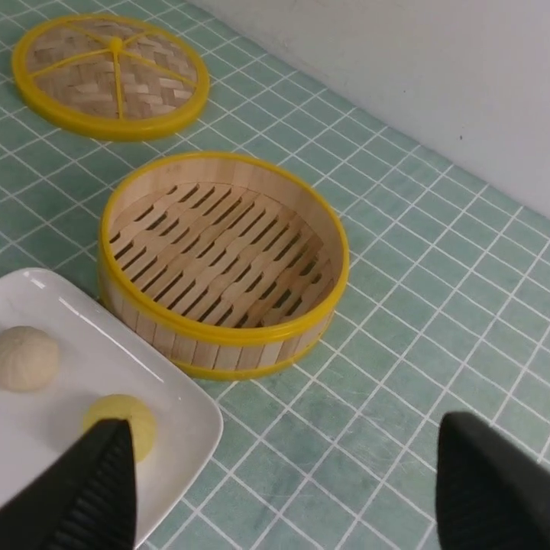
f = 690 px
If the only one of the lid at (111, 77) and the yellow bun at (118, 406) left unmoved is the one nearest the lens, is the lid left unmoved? No
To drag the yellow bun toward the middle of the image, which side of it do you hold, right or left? Right
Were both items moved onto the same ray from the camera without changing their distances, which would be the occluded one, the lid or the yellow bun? The lid
